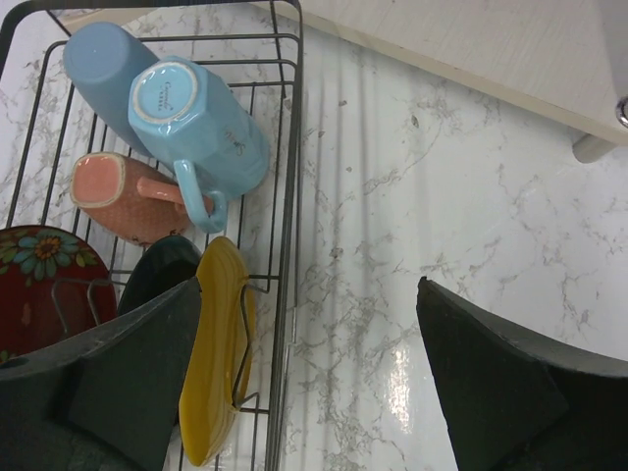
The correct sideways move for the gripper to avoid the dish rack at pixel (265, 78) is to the right.
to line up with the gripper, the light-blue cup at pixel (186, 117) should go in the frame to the right.
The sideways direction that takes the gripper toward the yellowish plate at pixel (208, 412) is left.
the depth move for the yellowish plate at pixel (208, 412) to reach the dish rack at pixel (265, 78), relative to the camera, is farther
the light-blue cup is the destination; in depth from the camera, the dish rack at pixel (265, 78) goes closer
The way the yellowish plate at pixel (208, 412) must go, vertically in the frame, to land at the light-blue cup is up.
